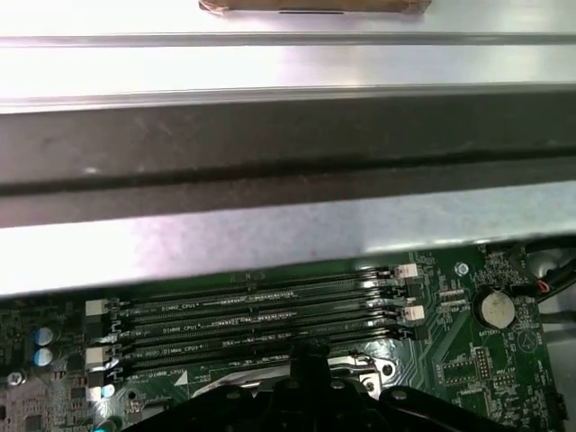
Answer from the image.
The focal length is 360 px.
(1) Is the spot at (67,357) nearer to the camera than the spot at (93,78), or the other way round?
Solution: spot at (67,357)
(2) Distance from the spot at (549,197) to the spot at (67,357) (cm)?
Solution: 19.7
(3) Is it the spot at (319,308) or the spot at (418,40) that's closer to the camera?
Solution: spot at (319,308)
(4) Which would the camera see as farther away: the spot at (494,13) or the spot at (554,140)?
Solution: spot at (494,13)
(5) The spot at (418,40) is how far from the spot at (554,140) (cm)?
Solution: 23.4
(6) Estimate how far from the lens the spot at (549,197) is. (Unit: cm)
Solution: 4.4
